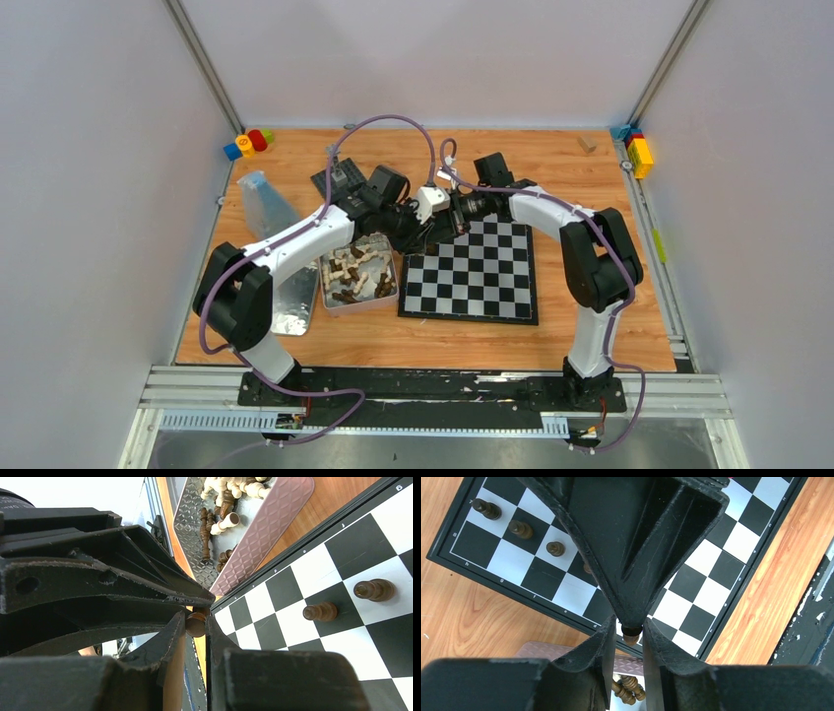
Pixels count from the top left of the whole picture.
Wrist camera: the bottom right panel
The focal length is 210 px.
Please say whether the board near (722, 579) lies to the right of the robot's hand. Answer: Yep.
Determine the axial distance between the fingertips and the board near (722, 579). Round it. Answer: 9 centimeters.
